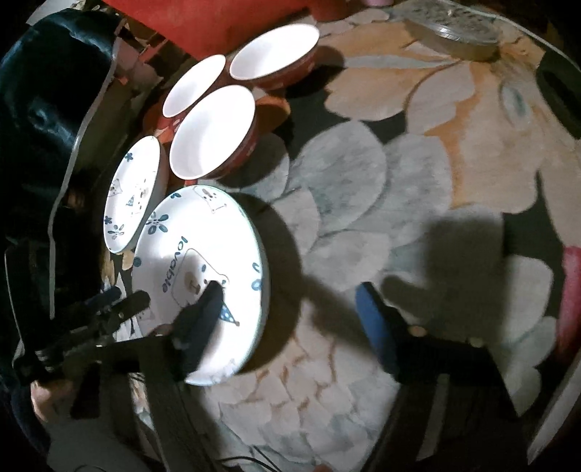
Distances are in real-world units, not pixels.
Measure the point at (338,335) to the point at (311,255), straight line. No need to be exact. About 0.07 meters
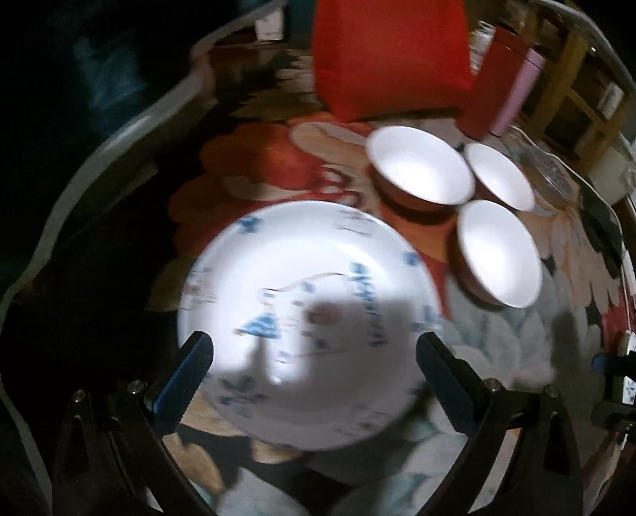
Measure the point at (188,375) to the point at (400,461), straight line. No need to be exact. About 0.18 meters
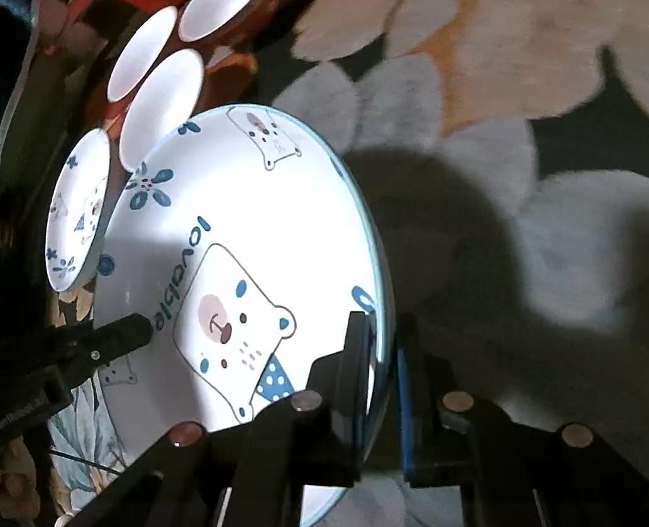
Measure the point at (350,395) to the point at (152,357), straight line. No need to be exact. About 0.16 meters
